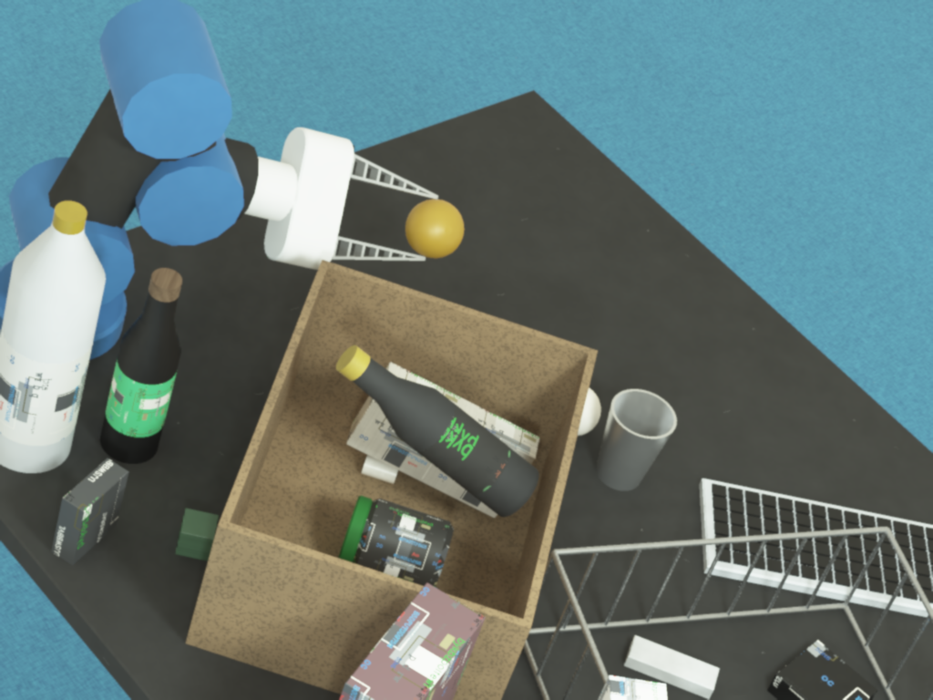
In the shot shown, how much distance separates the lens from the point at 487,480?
2.391 meters

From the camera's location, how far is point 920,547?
104.93 inches

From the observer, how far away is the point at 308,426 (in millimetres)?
2582

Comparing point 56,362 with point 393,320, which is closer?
point 56,362

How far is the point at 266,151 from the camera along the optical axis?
13.771 ft

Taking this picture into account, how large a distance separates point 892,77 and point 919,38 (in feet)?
0.578

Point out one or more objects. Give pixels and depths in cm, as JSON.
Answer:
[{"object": "block", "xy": [671, 667], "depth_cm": 244.7}, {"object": "cup", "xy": [633, 437], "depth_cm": 256.8}]

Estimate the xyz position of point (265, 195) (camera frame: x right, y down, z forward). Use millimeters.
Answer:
(-208, -160, 2536)

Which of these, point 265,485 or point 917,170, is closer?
point 265,485

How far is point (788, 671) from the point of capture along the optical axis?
2467 mm

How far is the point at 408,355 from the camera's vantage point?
8.438 ft

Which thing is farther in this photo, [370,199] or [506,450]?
[370,199]

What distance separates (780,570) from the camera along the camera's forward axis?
2.585 metres

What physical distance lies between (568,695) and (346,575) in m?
0.268

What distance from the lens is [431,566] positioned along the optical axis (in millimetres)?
2402

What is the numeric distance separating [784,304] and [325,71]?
92.3cm

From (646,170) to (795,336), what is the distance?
61.66 inches

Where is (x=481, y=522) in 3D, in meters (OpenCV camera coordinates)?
(0.016, 0.180, 2.544)
